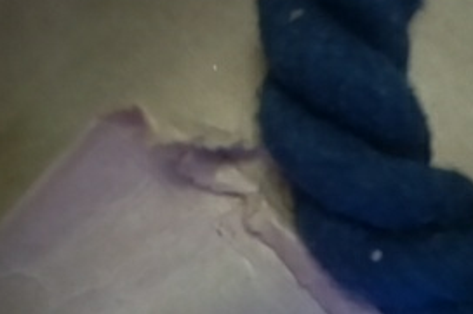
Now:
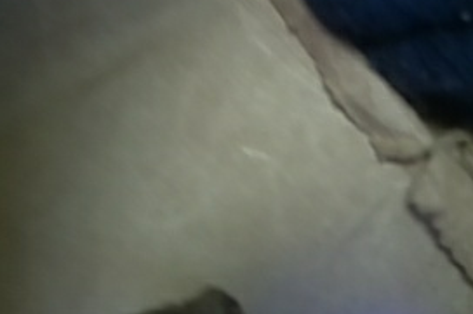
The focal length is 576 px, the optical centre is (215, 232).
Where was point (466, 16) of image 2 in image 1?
out of view
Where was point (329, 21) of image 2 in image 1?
[344, 287]
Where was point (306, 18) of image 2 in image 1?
[318, 277]
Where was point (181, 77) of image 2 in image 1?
out of view
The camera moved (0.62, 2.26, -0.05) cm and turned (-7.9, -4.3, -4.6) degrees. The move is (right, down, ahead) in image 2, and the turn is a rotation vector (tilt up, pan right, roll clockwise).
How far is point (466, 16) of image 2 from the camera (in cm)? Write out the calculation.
In image 1: out of view, so can't triangulate
Depth by eye ≈ 5.6 cm
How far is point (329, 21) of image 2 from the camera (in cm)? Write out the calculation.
In image 1: (344, 287)
Lens distortion: small
Corrected for the turn = (344, 287) rotated by (7.9, 4.3, 4.6) degrees = (388, 220)
Parallax in y = 220 - 21 = 199 px
Pixels from centre = 220 - 232 = -12 px
Depth = (focal length * move down - pixels from centre * move ahead) / parallax = (576 * 2.26 - (-12) * (-0.05)) / 199 = (1301.76 - 0.6) / 199 = 1301.16 / 199 = 6.5 cm
